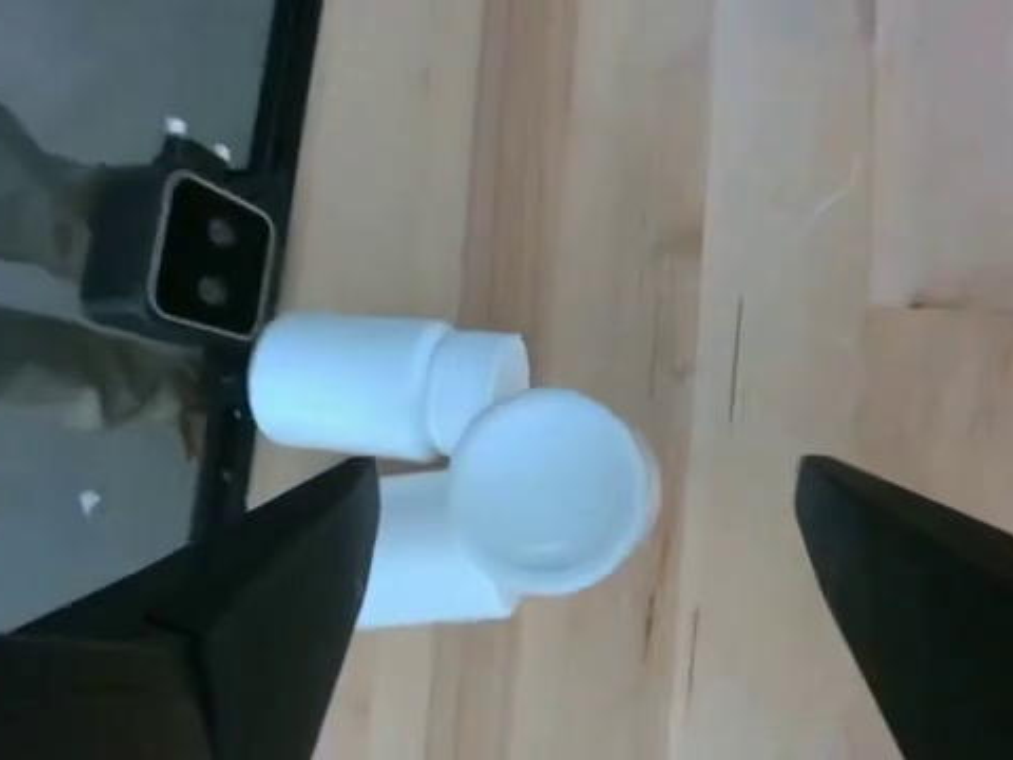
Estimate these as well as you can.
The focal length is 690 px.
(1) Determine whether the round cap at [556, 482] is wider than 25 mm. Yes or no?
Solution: Yes.
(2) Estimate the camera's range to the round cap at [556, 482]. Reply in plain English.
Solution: Relative to the camera, the round cap at [556, 482] sits at a depth of 13.2 cm.
